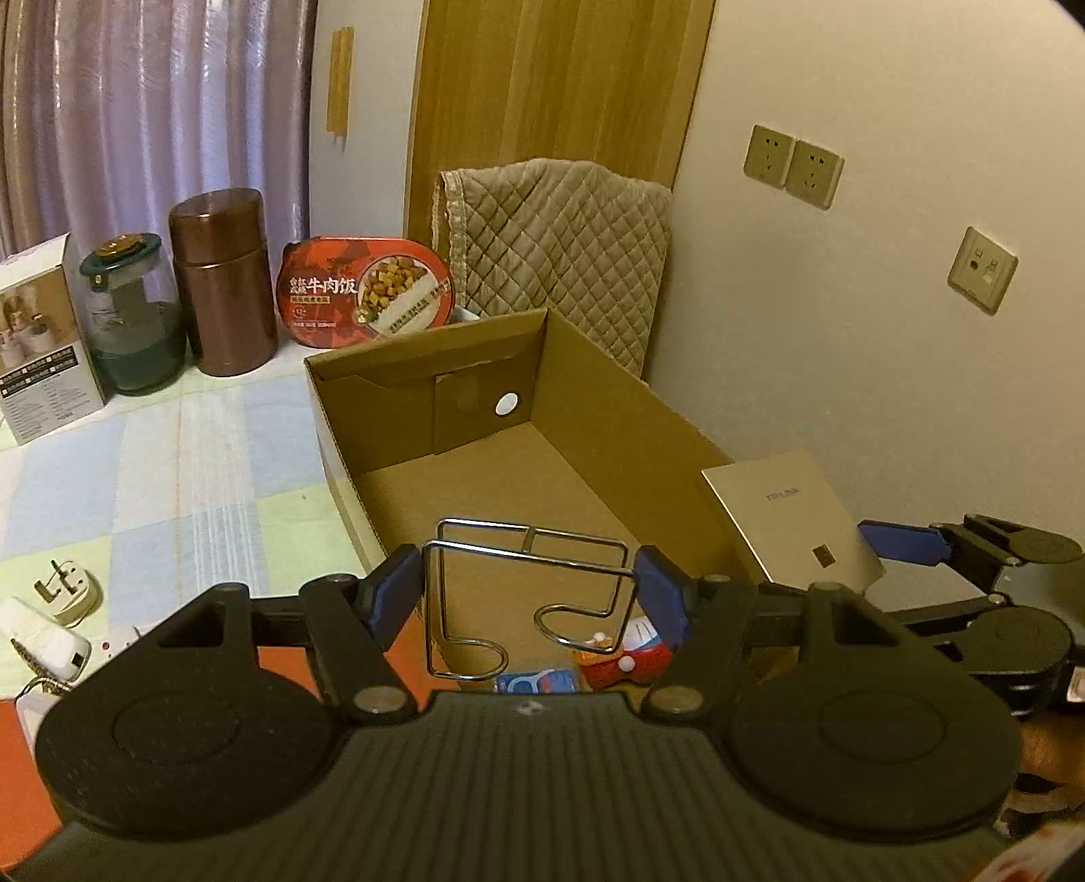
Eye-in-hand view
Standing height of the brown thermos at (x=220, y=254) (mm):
193
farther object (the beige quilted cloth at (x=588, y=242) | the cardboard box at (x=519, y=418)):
beige quilted cloth
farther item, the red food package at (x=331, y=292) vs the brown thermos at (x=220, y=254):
red food package
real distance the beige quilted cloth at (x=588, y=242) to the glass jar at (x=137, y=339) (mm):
640
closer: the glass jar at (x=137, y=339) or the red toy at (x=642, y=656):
red toy
